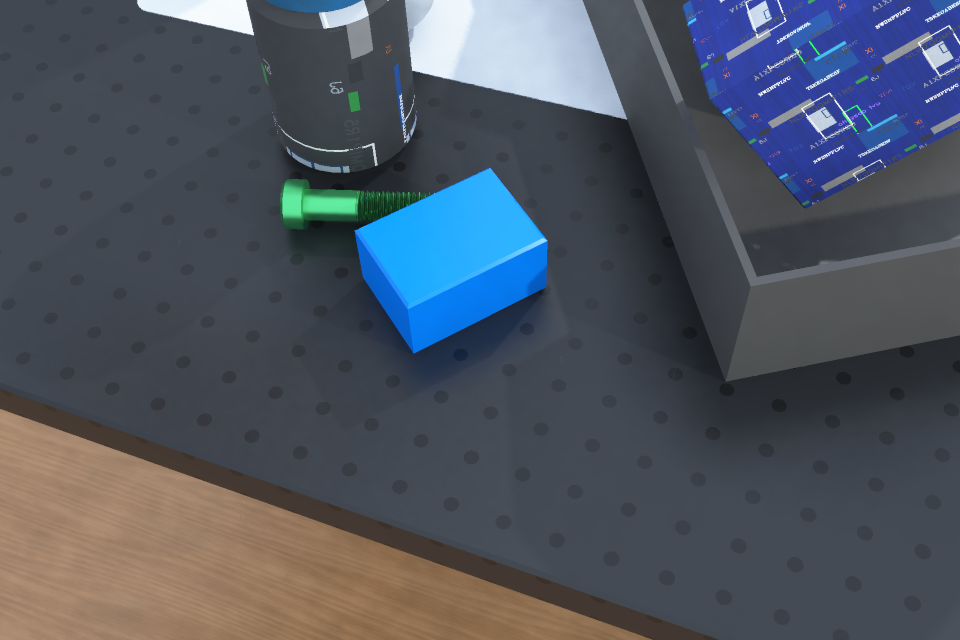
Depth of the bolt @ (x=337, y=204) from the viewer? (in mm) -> 608
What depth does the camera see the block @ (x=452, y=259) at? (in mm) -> 561
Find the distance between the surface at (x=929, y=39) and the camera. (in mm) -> 488
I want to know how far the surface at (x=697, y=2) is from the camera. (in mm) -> 536
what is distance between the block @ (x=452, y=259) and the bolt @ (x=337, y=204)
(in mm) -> 80
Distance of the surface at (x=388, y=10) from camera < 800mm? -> yes
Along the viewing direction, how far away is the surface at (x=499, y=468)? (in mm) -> 546
